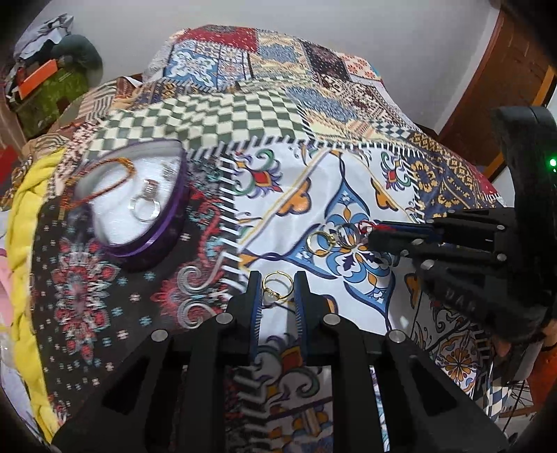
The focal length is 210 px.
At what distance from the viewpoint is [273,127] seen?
18.8 cm

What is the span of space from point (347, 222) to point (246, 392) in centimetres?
14.5

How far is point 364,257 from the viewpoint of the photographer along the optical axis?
0.160 meters

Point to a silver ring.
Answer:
(350, 235)

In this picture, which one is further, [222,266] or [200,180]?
[200,180]

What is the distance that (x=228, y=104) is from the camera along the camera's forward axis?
20.5 cm

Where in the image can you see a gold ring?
(277, 286)

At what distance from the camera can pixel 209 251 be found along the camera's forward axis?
13.8 cm

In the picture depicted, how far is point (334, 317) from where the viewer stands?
7.8cm

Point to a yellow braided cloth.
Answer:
(21, 223)

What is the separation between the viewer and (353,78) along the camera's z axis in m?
0.526

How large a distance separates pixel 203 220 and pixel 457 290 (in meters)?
0.165

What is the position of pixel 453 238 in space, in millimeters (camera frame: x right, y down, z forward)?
(134, 11, 125)

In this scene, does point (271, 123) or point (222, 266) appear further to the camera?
point (271, 123)

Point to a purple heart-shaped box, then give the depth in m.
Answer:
(153,240), 0.113 m

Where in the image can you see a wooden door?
[505,80]

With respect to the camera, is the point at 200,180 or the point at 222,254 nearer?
the point at 222,254

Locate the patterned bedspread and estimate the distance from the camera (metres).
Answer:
[306, 167], 0.173 metres

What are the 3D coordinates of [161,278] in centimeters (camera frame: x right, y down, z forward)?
(-7.8, 3.6, 12.2)

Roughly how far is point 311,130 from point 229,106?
92 mm

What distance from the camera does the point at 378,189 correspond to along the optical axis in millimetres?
188

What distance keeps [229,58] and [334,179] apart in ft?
1.620

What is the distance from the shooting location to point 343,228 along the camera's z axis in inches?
6.65
